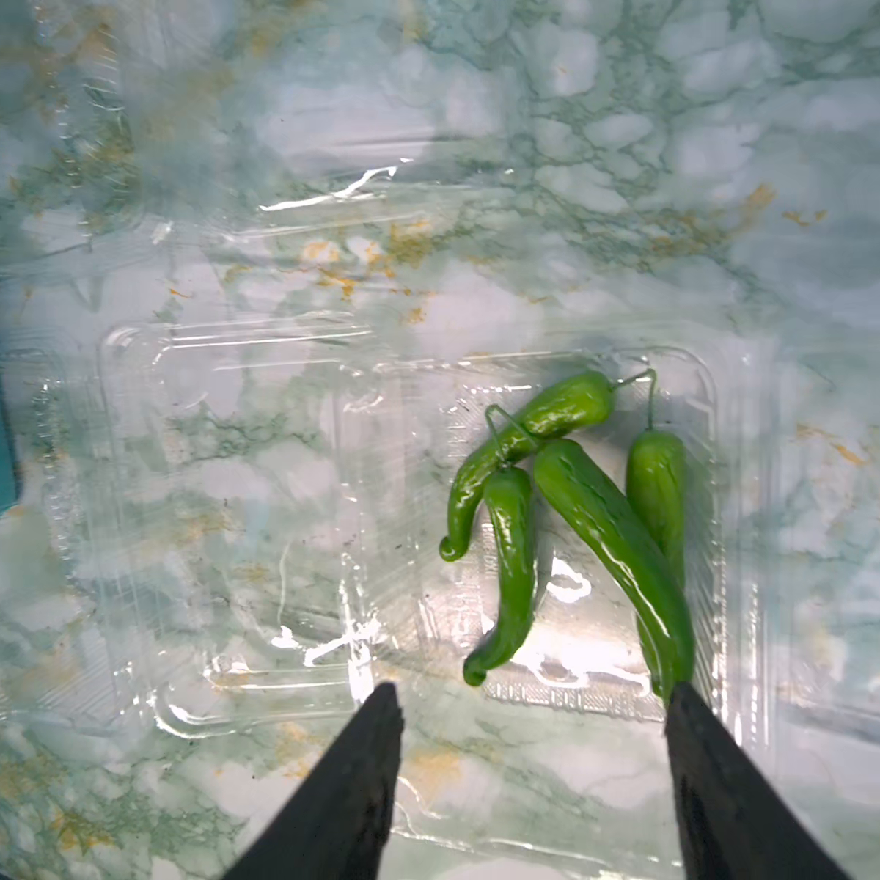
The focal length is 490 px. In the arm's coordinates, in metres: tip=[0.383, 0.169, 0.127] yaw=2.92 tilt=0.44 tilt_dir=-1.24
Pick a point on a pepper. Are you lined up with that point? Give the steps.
Pepper: pixel (577, 487)
Spot straight below the gripper: (583, 538)
Offset right in the picture ≈ 0.001 m
Offset up in the picture ≈ 0.027 m
Picture right, in the arm's axes = (cos(yaw), sin(yaw)) = (cos(2.92), sin(2.92)) = (-0.976, 0.220)
Picture up, in the arm's axes = (-sin(yaw), cos(yaw)) = (-0.220, -0.976)
Move = offset right × picture right + offset up × picture up = 0.001 × (-0.976, 0.220) + 0.027 × (-0.220, -0.976) = (-0.007, -0.026) m
Target = tip + move = (0.383, 0.169) + (-0.007, -0.026) = (0.376, 0.143) m
Distance to move = √((-0.007)² + (-0.026)²) = 0.027 m
Lined up (within 0.02 m)? 0.027 ≥ 0.02, so no
